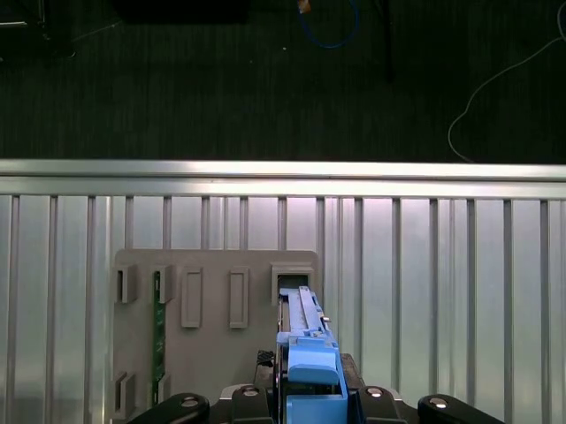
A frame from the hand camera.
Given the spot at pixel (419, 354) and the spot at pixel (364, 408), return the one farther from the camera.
The spot at pixel (419, 354)
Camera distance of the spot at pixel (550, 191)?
About 36.5 cm
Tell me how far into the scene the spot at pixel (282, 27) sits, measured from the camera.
About 114.3 cm
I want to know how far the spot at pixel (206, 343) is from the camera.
About 34.8 cm
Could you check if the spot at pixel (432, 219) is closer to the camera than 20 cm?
No
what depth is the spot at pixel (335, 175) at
About 36.4 cm
